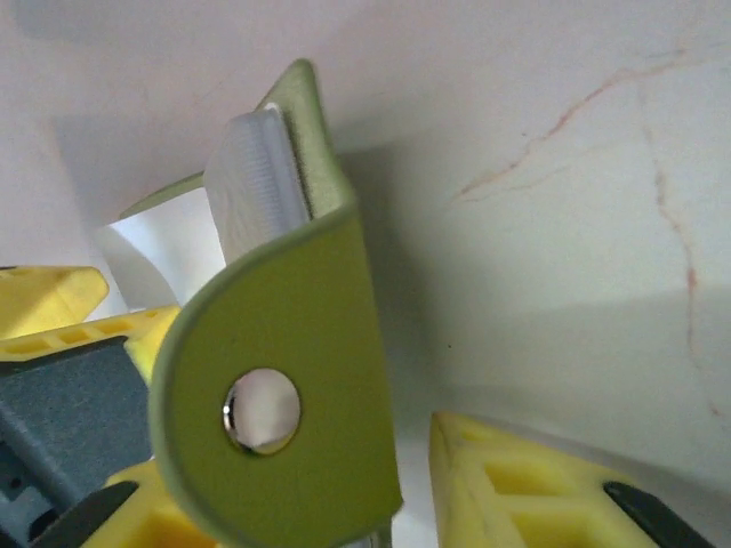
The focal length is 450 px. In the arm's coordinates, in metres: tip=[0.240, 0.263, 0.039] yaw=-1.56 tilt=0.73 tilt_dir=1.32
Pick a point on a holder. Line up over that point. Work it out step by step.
Holder: at (303, 309)
Spot straight below the gripper: (441, 383)
Offset right in the image ≈ 0.005 m (measured in the arm's xy plane; from this camera angle, the point appears left of the landing spot)
Offset up in the image ≈ 0.036 m
Image right, in the arm's axes = (cos(yaw), sin(yaw)) = (cos(-1.56), sin(-1.56)) = (0.011, -1.000)
Image up, in the arm's axes = (-sin(yaw), cos(yaw)) = (1.000, 0.011)
Move = offset right * image right + offset up * image up = 0.005 * (0.011, -1.000) + 0.036 * (1.000, 0.011) = (0.036, -0.005) m
Target = tip + move = (0.240, 0.263) + (0.036, -0.005) = (0.276, 0.258) m
Distance to move = sqrt(0.036^2 + (-0.005)^2) = 0.036 m
Lined up before moving (within 0.02 m)? 0.036 >= 0.02, so no
